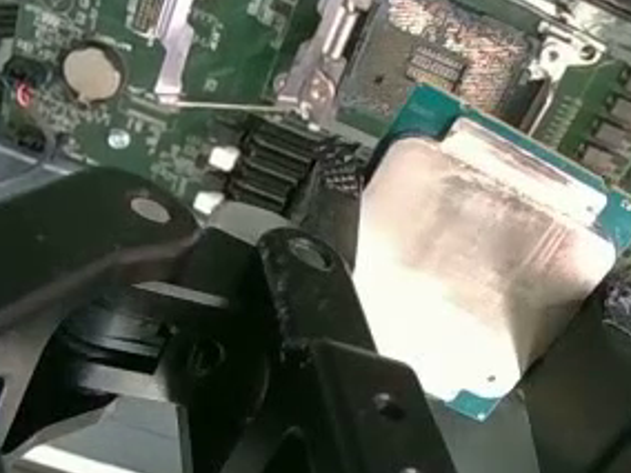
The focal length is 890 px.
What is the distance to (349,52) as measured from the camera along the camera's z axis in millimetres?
319

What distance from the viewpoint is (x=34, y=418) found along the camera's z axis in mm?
102

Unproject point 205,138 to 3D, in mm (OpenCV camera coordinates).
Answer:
(-41, -37, 346)

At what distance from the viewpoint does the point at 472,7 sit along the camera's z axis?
0.31m

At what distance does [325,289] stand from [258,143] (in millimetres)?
239

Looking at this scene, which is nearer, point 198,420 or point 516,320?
point 198,420

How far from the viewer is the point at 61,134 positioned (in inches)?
13.82

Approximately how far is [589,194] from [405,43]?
17.6cm

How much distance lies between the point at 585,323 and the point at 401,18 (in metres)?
0.19

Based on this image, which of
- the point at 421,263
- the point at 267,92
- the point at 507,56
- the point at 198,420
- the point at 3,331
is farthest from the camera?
the point at 267,92

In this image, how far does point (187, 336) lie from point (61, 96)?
0.840 feet

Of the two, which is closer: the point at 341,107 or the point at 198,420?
the point at 198,420

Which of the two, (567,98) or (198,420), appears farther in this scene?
(567,98)

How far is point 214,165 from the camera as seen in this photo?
1.085 feet

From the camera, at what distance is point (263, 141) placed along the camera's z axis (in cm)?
34.0

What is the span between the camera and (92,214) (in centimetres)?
10.1

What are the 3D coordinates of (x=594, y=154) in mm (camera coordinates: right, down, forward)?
(104, -31, 325)

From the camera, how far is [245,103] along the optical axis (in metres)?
0.34

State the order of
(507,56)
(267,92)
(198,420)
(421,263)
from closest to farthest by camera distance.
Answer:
(198,420), (421,263), (507,56), (267,92)

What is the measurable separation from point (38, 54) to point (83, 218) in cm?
25.5

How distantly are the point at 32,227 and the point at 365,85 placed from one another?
9.43 inches

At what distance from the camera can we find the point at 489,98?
0.32 metres

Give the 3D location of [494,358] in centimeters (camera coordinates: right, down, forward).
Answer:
(2.9, 2.0, 14.2)
